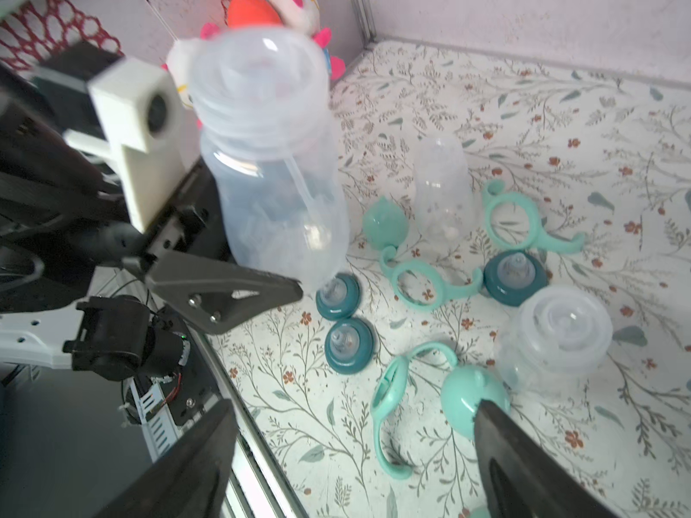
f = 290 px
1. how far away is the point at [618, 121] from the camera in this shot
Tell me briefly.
Looking through the camera, the point at [618, 121] is about 15.7 inches away.
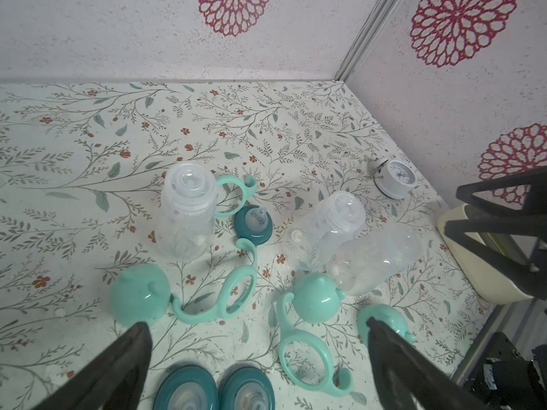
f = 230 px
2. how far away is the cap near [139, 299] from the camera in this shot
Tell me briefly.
Looking through the camera, the cap near [139, 299] is about 9.4 inches away.
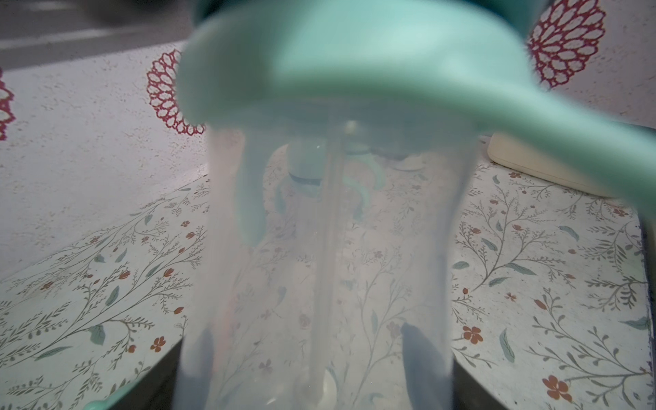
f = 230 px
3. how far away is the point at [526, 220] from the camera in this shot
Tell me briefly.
Looking through the camera, the point at [526, 220] is about 13.4 inches away.
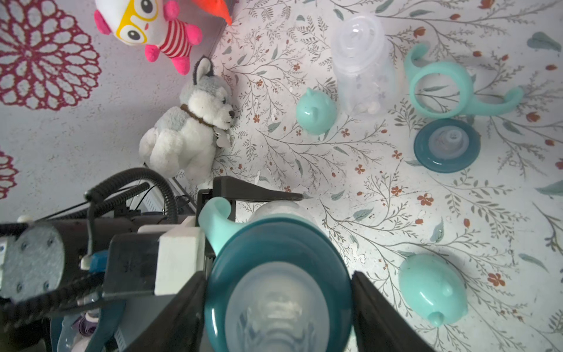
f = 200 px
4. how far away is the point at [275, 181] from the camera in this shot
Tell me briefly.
Looking through the camera, the point at [275, 181] is about 15.4 inches away.
